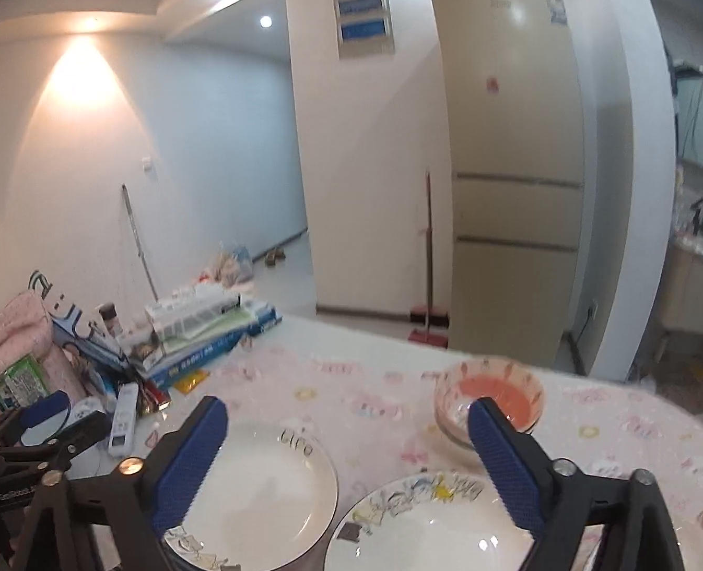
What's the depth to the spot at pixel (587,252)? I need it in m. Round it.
1.4 meters

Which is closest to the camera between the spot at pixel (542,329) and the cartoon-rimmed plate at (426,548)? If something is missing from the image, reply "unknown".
the cartoon-rimmed plate at (426,548)

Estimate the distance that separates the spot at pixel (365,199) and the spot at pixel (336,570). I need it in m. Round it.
1.7 meters

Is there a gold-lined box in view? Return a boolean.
false

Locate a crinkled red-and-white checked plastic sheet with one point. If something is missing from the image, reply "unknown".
unknown

